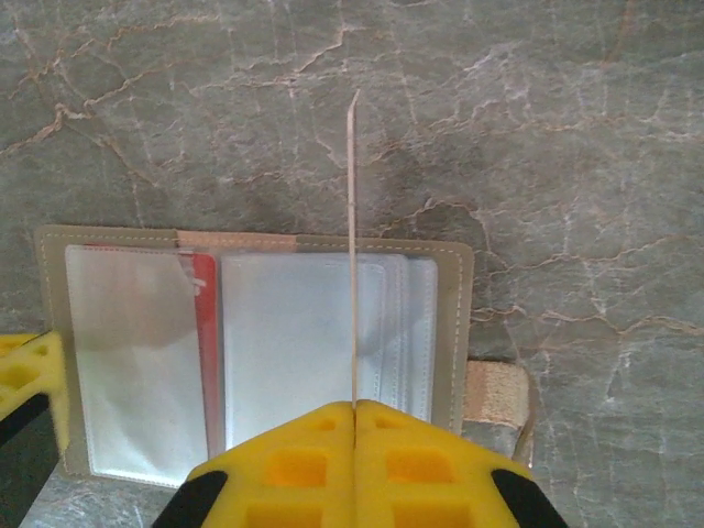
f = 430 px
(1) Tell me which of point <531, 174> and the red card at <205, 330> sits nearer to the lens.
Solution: Point <531, 174>
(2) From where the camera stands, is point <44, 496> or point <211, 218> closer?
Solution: Point <211, 218>
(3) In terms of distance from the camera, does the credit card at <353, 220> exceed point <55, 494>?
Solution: No
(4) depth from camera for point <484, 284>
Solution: 13.9 cm
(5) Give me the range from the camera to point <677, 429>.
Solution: 13.7 cm
